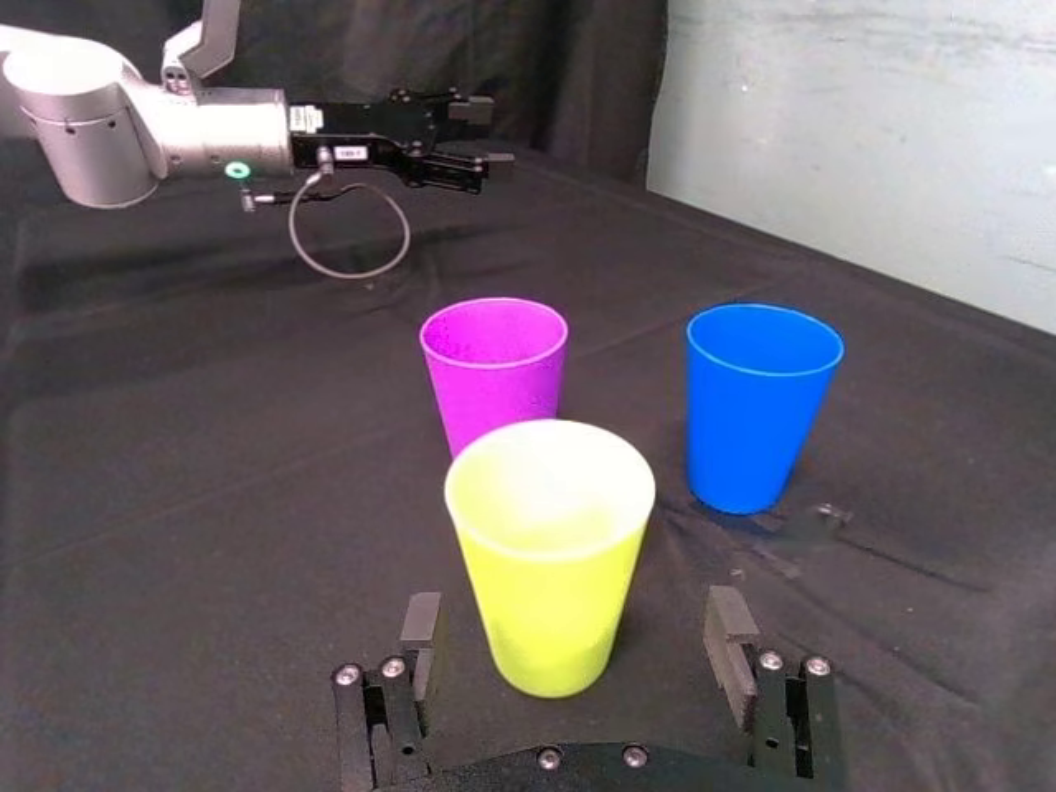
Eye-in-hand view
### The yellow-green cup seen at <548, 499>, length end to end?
Measured end to end, the yellow-green cup seen at <548, 499> is approximately 9.2 cm.

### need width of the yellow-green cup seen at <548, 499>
A gripper closing on the yellow-green cup seen at <548, 499> needs an opening of about 5.5 cm.

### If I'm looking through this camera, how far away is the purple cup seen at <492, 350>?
The range from the camera to the purple cup seen at <492, 350> is 31.9 cm.

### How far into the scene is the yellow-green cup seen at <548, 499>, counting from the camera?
As far as I can tell, the yellow-green cup seen at <548, 499> is 22.5 cm from the camera.

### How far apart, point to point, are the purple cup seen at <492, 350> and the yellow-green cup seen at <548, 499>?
Taking depth into account, the purple cup seen at <492, 350> and the yellow-green cup seen at <548, 499> are 11.4 cm apart.

